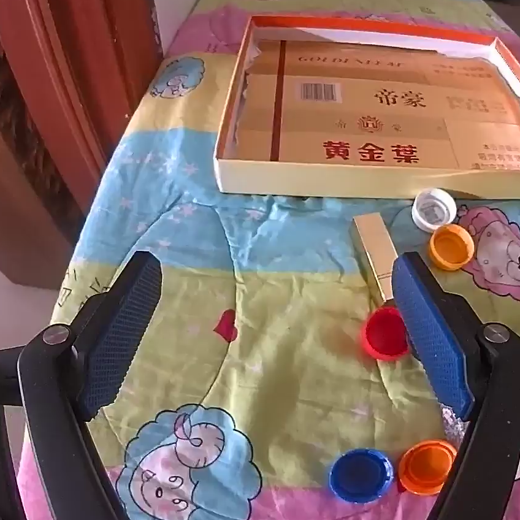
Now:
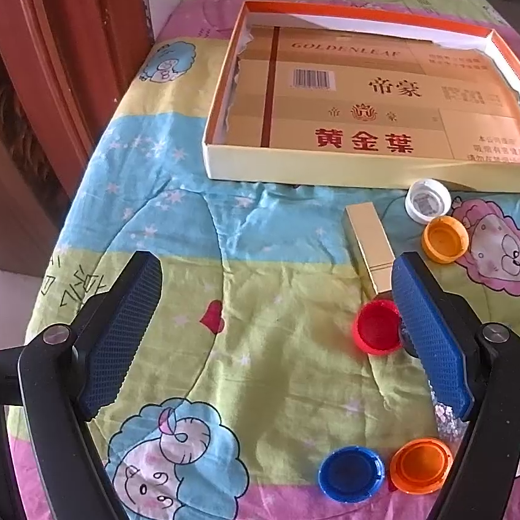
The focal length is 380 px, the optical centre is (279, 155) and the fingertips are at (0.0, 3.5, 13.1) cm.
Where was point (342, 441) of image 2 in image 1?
[352, 444]
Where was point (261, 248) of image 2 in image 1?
[271, 259]
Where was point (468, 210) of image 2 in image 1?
[474, 217]
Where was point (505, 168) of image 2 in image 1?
[510, 175]
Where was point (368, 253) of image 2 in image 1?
[376, 262]
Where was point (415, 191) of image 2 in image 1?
[421, 200]
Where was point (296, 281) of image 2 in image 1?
[306, 290]
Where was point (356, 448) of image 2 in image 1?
[366, 450]
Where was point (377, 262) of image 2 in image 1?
[384, 270]
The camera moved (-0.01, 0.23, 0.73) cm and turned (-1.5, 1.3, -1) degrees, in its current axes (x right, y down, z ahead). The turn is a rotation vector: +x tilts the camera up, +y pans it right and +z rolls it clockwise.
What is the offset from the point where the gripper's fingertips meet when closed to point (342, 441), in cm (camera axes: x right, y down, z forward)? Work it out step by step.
Same point in image 1: (352, 444)
Lens distortion: too large to triangulate
Estimated depth ~ 14.6 cm
Right of the camera ~ 3.1 cm
Down from the camera ~ 14.0 cm
Offset = (right, down, depth) - fingertips = (3.1, 14.0, 14.6) - (0.0, 3.5, 13.1) = (3.1, 10.5, 1.5) cm
If I closed now, would that point be between the fingertips? no
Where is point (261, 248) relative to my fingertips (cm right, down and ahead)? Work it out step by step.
Same point in image 1: (271, 259)
Lens distortion: small
Corrected for the turn = (271, 259) rotated by (1.5, -1.3, 1) degrees = (261, 248)
Shift in x = 261 - 261 = 0 px, too small to triangulate
Estimated depth ~ 22.3 cm
Right of the camera = (x - centre x) * depth / focal length = (261 - 279) * 22.3 / 380 = -1.1 cm
Down from the camera = (y - centre y) * depth / focal length = (248 - 155) * 22.3 / 380 = 5.5 cm
Offset = (right, down, depth) - fingertips = (-1.1, 5.5, 22.3) - (0.0, 3.5, 13.1) = (-1.1, 2.0, 9.2) cm
If I closed now, would that point be between the fingertips? no
